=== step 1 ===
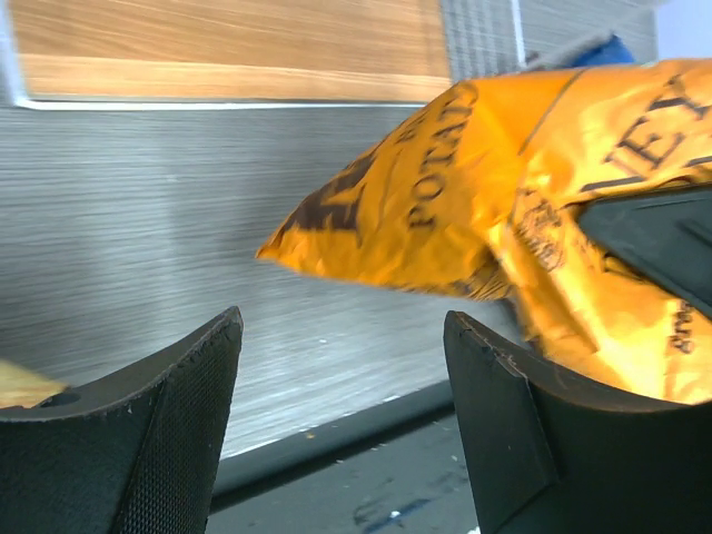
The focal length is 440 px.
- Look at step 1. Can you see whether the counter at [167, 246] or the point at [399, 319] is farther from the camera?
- The point at [399, 319]
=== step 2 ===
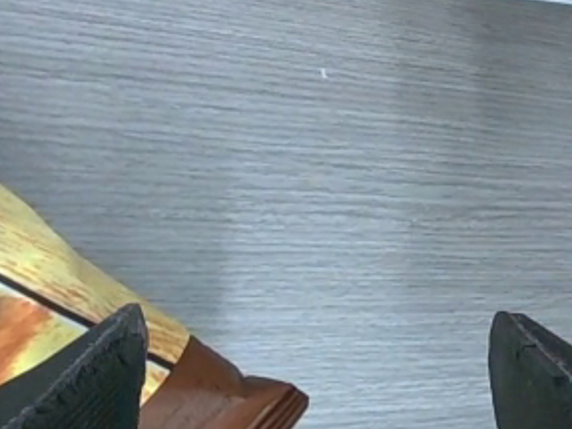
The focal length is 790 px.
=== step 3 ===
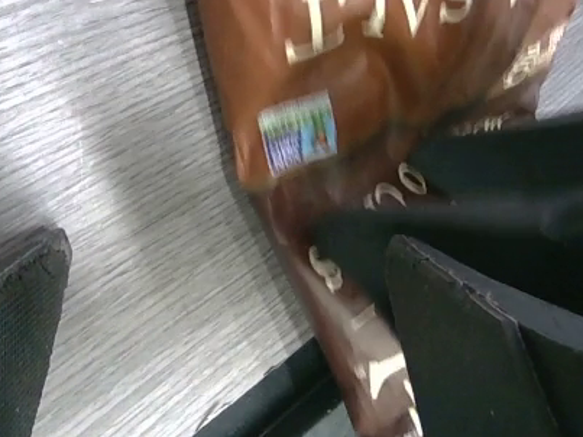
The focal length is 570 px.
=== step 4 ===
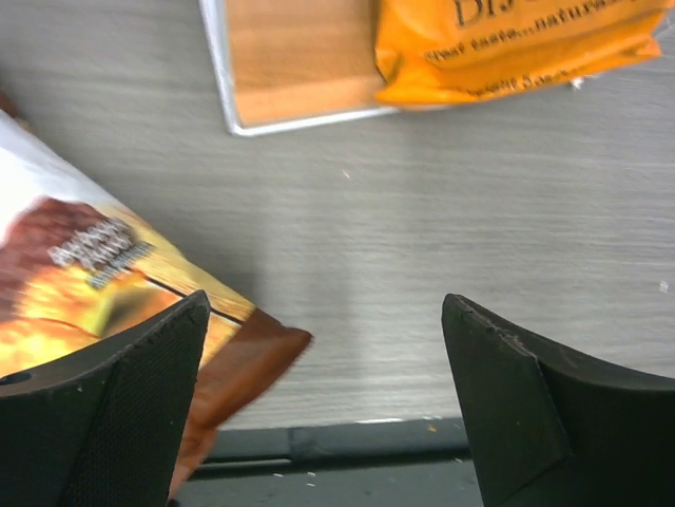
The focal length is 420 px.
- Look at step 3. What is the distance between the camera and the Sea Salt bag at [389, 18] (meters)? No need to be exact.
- Approx. 0.17 m
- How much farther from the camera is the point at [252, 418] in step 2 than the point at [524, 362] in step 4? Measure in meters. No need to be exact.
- 0.12 m
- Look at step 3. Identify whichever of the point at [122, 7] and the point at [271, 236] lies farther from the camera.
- The point at [271, 236]
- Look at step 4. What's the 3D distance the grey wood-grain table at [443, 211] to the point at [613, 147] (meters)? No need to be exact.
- Approx. 0.17 m
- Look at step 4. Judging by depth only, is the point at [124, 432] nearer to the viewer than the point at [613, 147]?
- Yes
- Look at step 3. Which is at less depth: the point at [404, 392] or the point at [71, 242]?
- The point at [71, 242]
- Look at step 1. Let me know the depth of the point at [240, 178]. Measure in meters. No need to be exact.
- Approx. 0.28 m
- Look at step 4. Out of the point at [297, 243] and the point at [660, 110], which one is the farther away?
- The point at [660, 110]
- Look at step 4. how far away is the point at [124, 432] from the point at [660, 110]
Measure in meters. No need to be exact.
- Approx. 0.45 m
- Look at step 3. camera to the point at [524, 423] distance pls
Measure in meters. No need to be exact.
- Approx. 0.09 m
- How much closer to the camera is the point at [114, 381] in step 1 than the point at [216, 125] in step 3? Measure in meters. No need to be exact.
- 0.09 m
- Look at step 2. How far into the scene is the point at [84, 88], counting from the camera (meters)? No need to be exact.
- Approx. 0.27 m
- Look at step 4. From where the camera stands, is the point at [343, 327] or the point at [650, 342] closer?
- The point at [343, 327]
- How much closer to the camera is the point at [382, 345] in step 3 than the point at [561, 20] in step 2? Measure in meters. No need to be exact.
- 0.16 m
